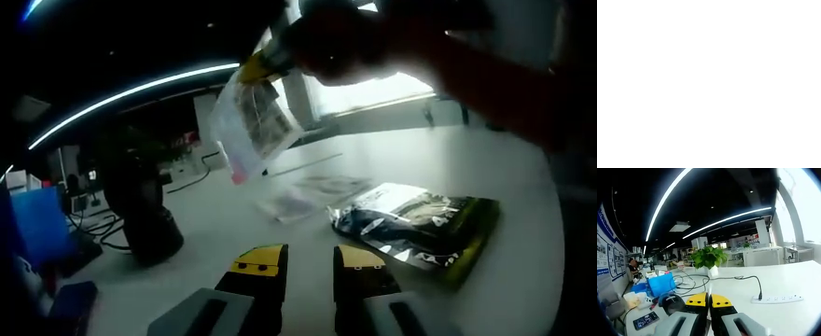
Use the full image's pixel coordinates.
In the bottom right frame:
Input: What distance is the spot at (658, 301) from the camera at in m? Reply in plain English.
Output: Estimated at 0.33 metres.
Input: Q: distance between the spot at (679, 210) and the scanner near (671, 300) in m? Reply in plain English.
Output: Around 3.15 metres, point to point.
Input: Distance from camera: which is greater, the scanner near (671, 300) or the spot at (739, 282)? Reply in plain English.
Output: Probably the spot at (739, 282).
